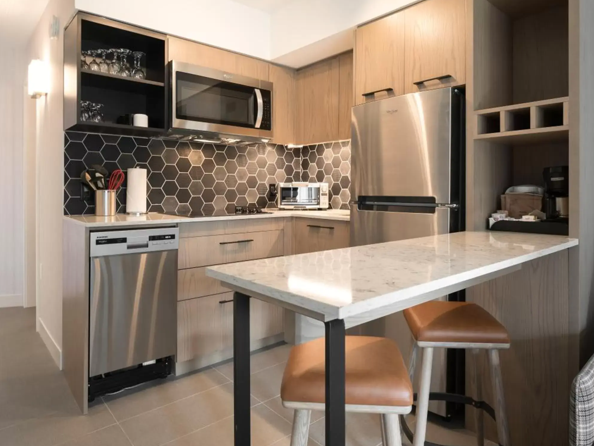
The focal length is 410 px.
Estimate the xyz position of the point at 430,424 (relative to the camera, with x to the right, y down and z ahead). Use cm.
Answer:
(65, 98, 203)

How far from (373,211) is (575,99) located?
1101 mm

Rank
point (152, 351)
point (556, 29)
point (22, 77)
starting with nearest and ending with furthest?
1. point (556, 29)
2. point (152, 351)
3. point (22, 77)

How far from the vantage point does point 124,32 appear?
2.65 meters

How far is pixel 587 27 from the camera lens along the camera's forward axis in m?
1.63

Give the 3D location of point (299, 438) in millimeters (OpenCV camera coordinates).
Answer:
(11, 569, 1124)

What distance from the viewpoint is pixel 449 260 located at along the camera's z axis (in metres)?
1.13

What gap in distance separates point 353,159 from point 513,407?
4.89 ft

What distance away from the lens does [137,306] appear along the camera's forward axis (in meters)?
2.39

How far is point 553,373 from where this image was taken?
167cm

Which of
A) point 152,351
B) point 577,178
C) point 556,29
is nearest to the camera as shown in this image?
point 577,178

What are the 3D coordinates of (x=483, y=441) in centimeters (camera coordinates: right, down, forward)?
(79, 92, 175)

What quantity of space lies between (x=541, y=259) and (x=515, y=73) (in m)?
1.13

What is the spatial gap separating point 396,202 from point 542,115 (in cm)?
80

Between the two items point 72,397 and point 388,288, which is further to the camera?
point 72,397

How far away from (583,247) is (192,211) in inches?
102

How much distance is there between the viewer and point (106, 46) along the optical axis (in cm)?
284

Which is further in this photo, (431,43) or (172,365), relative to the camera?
(172,365)

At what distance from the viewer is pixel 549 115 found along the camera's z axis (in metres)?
1.88

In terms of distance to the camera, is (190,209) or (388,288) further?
(190,209)

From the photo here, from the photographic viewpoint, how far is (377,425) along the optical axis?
2.03 meters

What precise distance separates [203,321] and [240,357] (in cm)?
167

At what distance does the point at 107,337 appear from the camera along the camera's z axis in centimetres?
230
